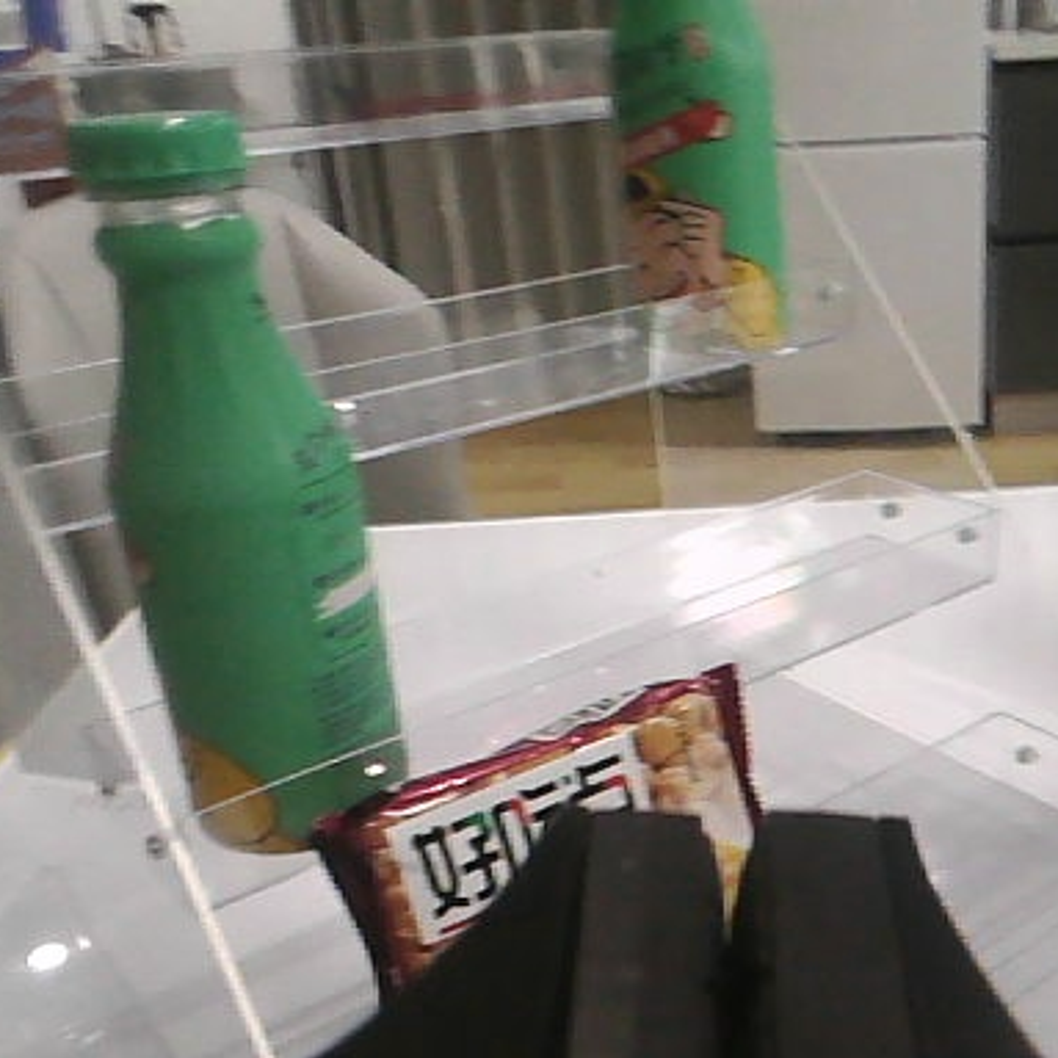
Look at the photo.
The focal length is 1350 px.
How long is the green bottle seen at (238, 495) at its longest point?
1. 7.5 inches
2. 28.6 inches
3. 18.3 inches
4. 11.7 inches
1. 7.5 inches
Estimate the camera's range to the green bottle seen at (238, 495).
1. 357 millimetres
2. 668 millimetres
1. 357 millimetres
